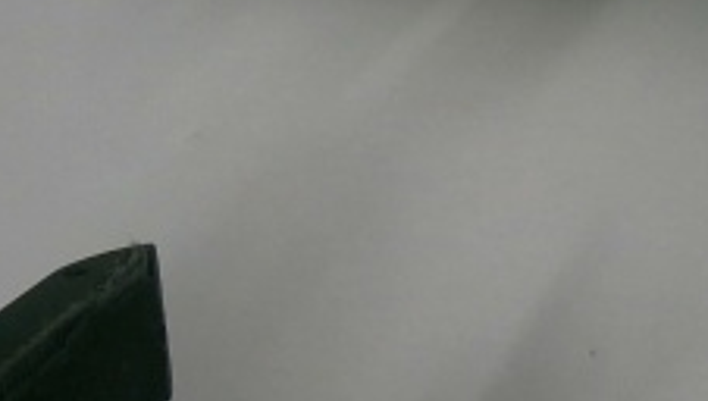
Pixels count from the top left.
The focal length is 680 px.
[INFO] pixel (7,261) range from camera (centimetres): 18.4
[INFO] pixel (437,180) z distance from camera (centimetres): 19.7
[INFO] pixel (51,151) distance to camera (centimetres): 20.3
